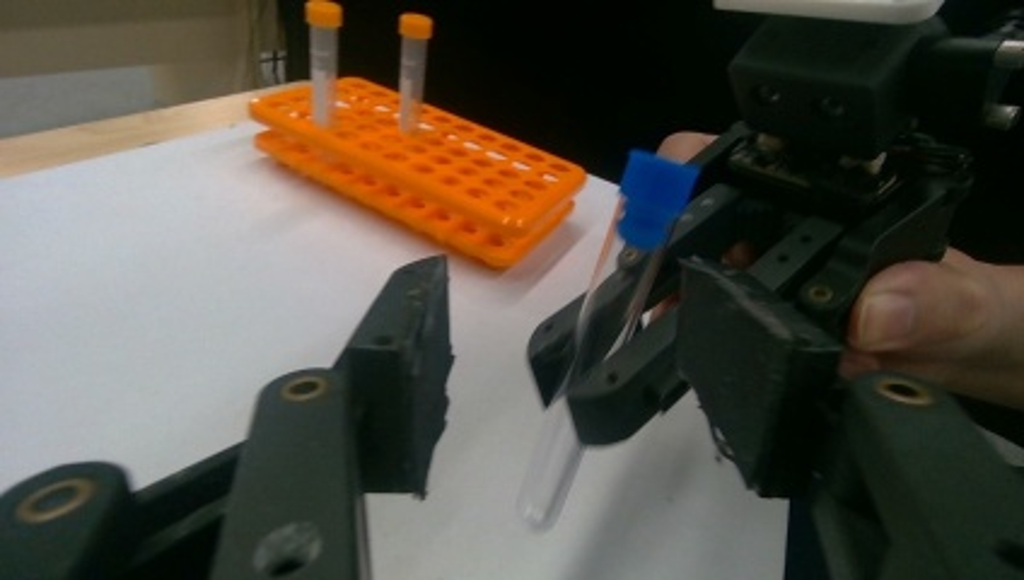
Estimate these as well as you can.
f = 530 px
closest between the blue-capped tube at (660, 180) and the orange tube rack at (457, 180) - The blue-capped tube.
